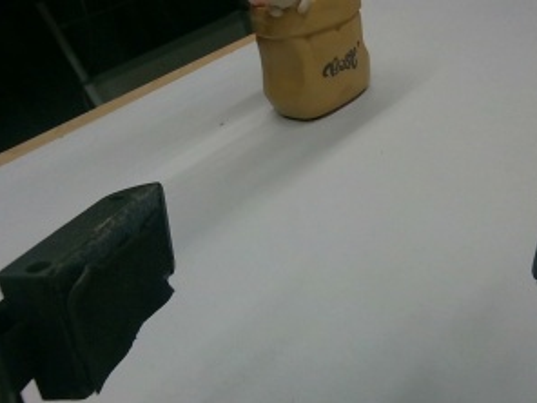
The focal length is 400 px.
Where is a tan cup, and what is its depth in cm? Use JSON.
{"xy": [314, 58], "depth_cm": 26.5}
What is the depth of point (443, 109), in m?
0.27
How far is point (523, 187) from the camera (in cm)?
19.9
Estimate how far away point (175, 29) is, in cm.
164.6
